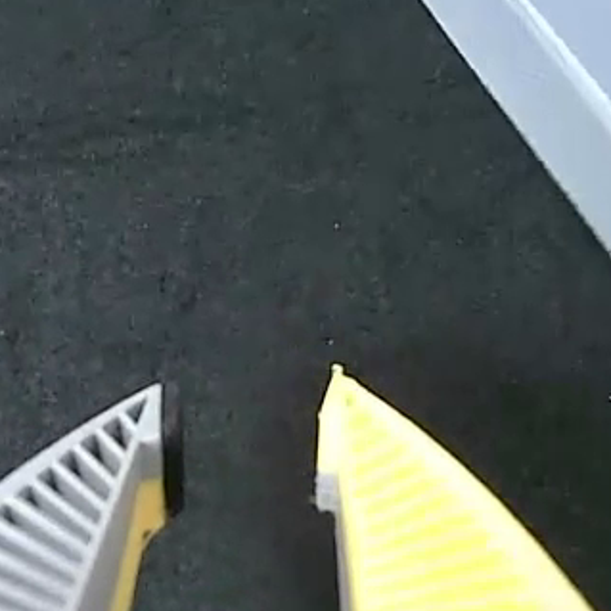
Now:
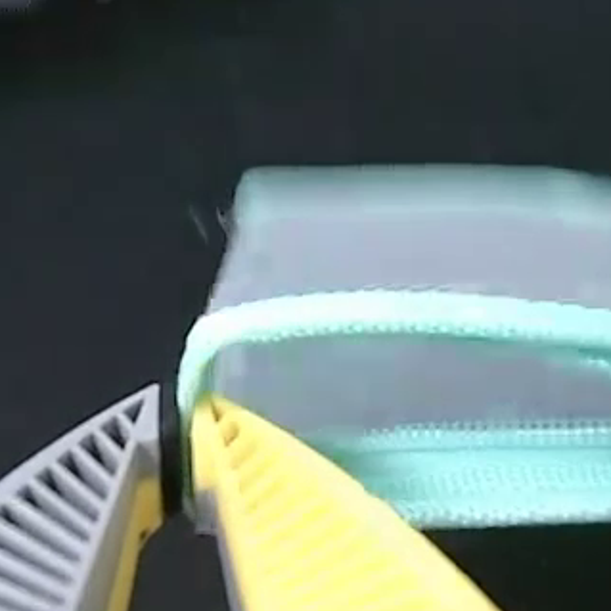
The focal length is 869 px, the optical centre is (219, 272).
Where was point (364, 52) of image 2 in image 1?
out of view
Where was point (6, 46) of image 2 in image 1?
out of view
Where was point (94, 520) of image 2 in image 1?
on the gripper
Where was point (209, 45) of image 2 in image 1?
out of view
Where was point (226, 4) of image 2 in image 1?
out of view
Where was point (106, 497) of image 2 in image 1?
on the gripper
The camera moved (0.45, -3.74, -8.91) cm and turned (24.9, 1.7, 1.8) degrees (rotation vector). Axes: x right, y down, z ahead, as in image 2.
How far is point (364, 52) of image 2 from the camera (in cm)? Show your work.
Match in image 1: out of view, so can't triangulate
Depth by eye ≈ 43.8 cm
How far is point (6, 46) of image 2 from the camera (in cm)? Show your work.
Match in image 1: out of view, so can't triangulate
Depth by eye ≈ 49.1 cm
